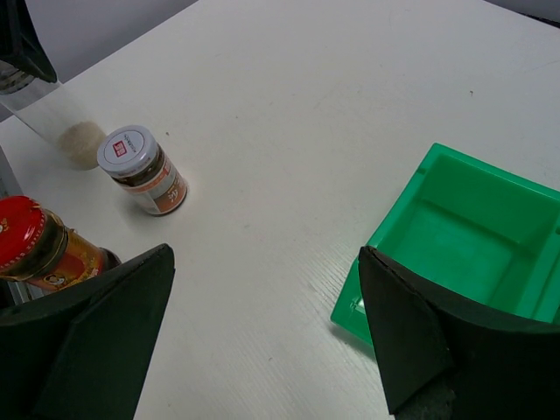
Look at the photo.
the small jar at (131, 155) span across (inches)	2.3
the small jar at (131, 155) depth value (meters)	0.344
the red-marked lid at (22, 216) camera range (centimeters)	27.5
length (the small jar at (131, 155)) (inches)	4.2
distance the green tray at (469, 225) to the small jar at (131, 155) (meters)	0.347
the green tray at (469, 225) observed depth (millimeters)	342
